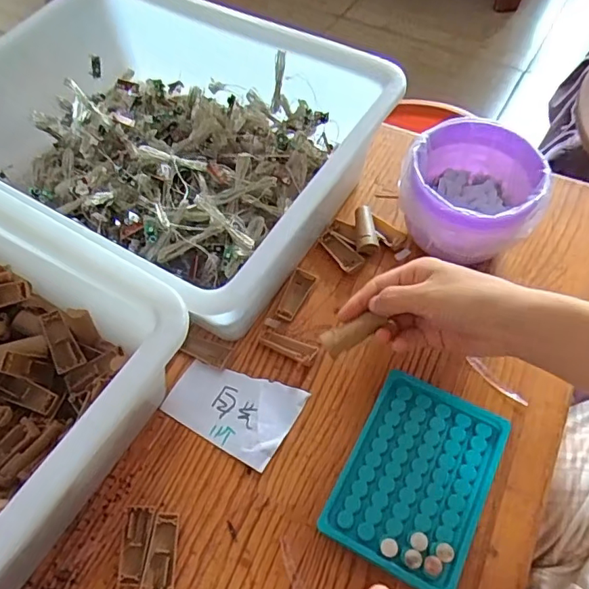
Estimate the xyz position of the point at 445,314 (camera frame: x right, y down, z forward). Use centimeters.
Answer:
(9.9, 1.3, 33.7)

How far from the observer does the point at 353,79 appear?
464 mm

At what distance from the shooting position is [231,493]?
1.245ft

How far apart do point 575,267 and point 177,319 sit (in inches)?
14.10

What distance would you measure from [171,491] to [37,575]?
10.2 centimetres

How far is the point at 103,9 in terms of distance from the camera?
1.826 feet

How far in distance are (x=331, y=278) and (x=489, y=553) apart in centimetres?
24.6

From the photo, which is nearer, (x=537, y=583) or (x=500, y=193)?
(x=537, y=583)

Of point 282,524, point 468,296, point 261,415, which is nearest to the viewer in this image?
point 468,296

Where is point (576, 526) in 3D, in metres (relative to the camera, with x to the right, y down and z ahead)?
(0.210, 0.173, 0.382)

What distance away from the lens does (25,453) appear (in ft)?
1.129

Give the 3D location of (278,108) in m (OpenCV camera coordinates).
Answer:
(-0.016, -0.188, 0.519)

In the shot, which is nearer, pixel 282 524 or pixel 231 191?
pixel 282 524

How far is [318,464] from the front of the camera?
0.388 meters

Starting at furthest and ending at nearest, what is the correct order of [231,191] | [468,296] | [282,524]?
[231,191]
[282,524]
[468,296]

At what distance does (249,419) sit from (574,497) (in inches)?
9.96

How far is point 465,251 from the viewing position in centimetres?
42.5

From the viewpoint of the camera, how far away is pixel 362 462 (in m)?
0.374

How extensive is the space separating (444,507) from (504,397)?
0.346 feet

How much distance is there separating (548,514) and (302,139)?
0.377 meters

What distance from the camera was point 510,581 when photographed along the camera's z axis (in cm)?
34.6

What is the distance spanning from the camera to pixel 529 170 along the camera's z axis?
428mm

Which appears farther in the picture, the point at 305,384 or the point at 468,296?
the point at 305,384
